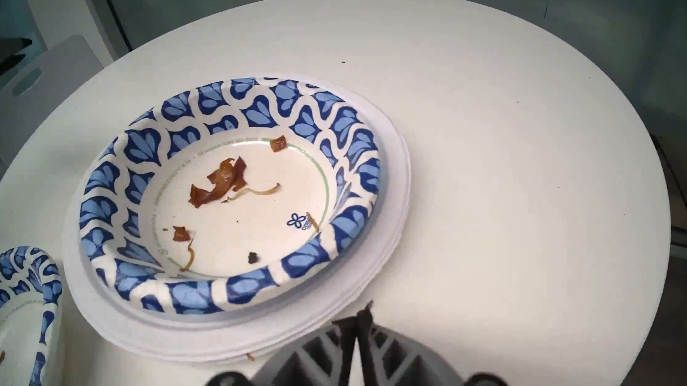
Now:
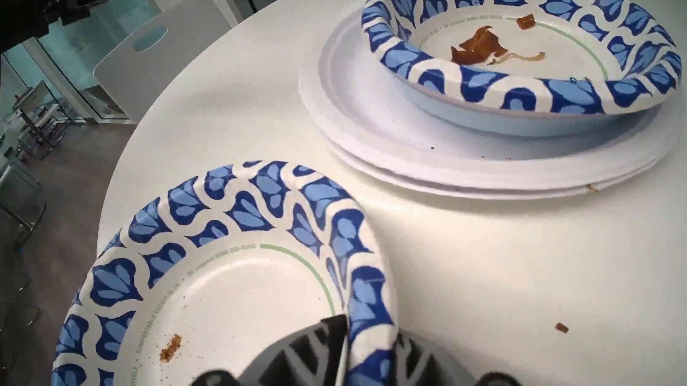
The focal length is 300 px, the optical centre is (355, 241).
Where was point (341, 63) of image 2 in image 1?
hidden
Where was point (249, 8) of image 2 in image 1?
[124, 47]
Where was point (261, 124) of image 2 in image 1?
[67, 197]
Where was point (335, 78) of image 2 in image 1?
hidden
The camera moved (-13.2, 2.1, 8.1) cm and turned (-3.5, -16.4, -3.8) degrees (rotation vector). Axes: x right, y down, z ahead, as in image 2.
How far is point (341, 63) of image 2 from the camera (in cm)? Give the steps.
Same point in image 1: hidden, so can't triangulate
Depth ≈ 21.9 cm
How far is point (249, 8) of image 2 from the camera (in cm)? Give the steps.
Same point in image 1: (124, 47)
Lens distortion: too large to triangulate
Depth ≈ 99.3 cm
